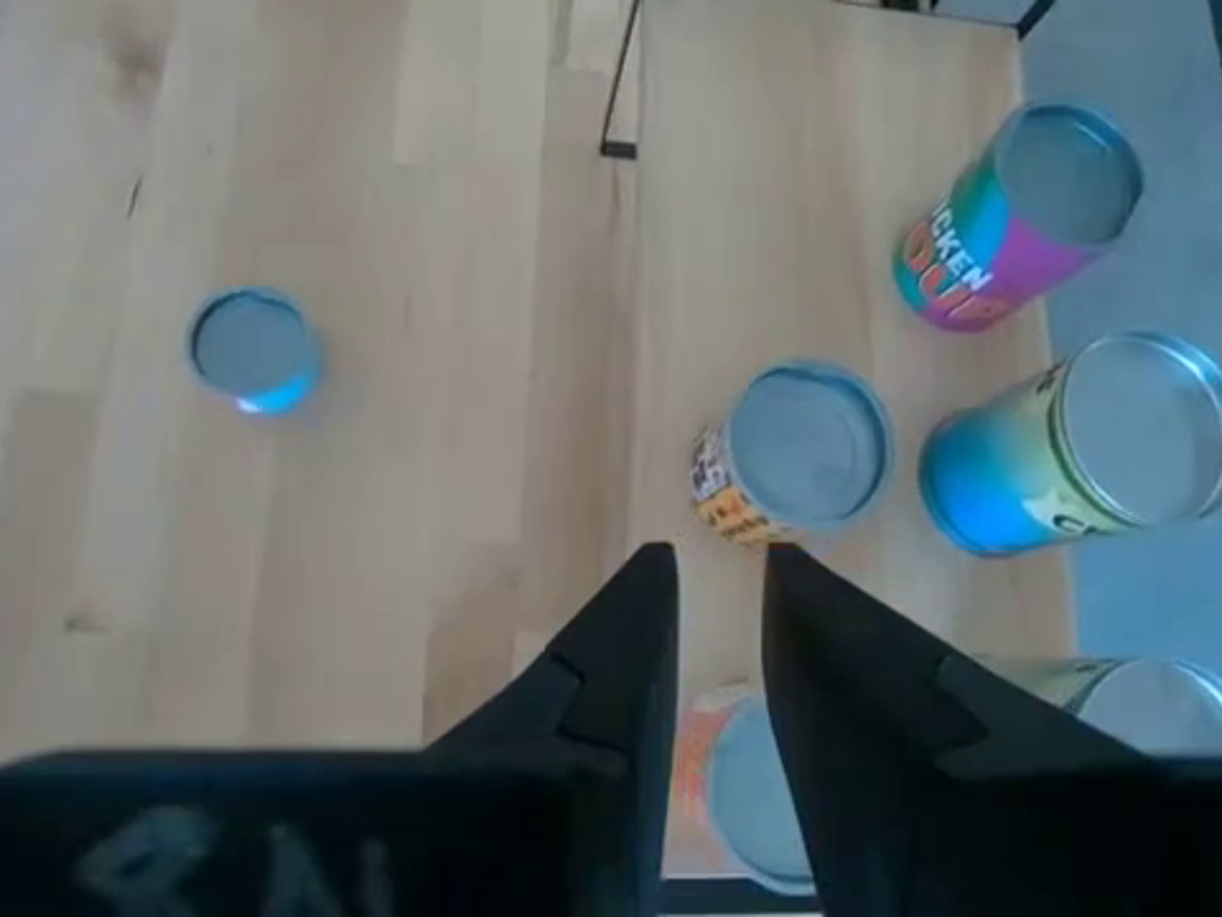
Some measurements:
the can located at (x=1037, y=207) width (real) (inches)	2.2
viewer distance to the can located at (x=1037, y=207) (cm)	30.5
